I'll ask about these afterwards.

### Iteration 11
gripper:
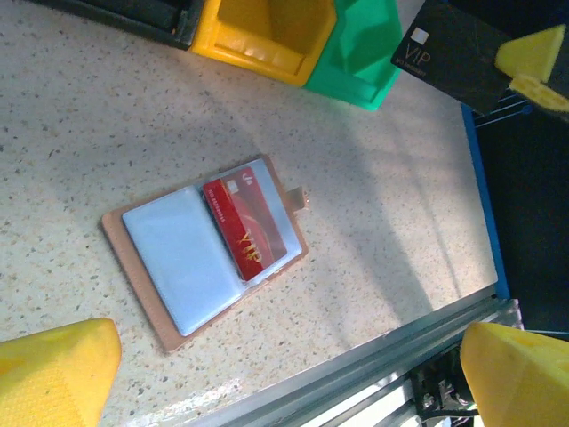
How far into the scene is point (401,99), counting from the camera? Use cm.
53.2
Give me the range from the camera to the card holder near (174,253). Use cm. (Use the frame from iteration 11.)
24.8
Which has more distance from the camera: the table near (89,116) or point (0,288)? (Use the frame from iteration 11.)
table near (89,116)

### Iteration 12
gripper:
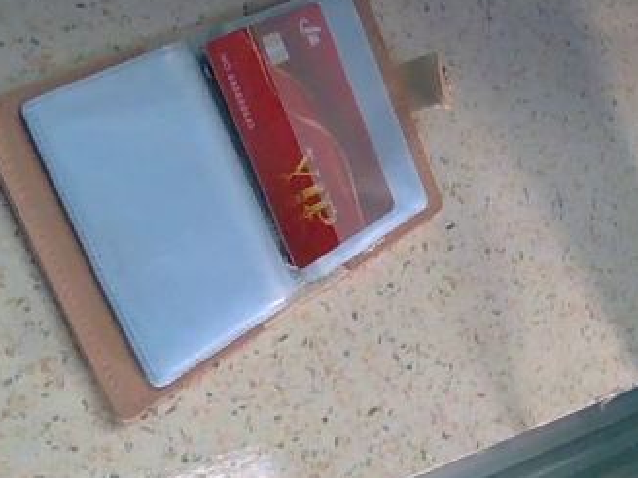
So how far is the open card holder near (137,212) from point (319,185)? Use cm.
7.0
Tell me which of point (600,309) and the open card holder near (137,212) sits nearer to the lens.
open card holder near (137,212)
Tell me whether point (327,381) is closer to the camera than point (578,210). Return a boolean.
True
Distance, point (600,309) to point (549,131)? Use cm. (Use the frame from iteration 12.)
9.6

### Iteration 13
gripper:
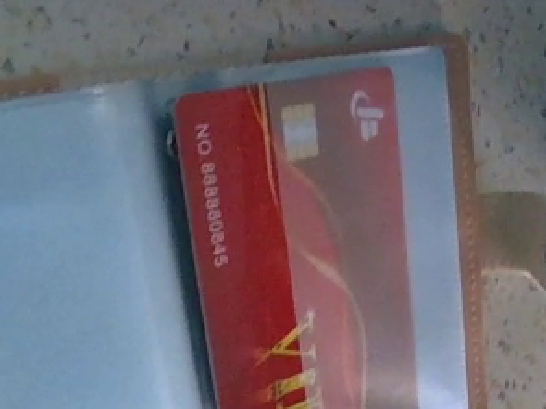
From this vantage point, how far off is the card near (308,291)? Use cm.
15.1
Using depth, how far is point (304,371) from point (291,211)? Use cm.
3.5

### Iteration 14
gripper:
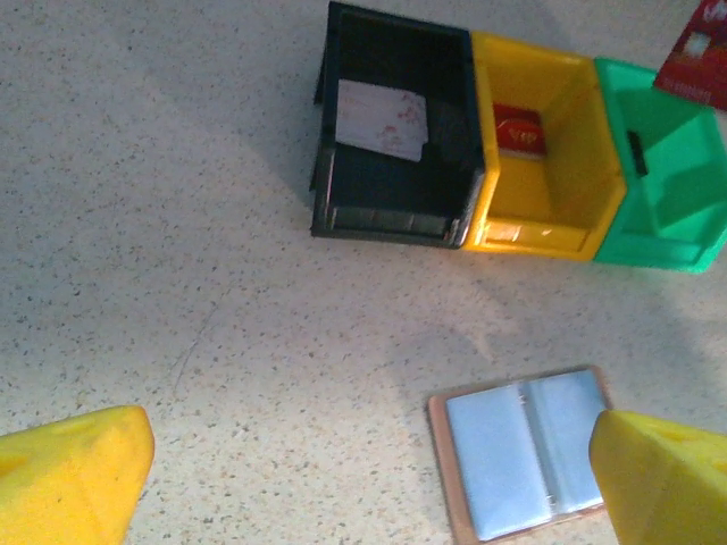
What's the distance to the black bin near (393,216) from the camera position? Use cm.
33.0
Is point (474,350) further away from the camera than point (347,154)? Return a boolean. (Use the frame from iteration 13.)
True
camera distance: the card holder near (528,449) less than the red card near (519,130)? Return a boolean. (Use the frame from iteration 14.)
True
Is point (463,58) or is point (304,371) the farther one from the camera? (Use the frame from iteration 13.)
point (463,58)
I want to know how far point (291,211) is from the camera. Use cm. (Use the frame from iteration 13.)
14.6
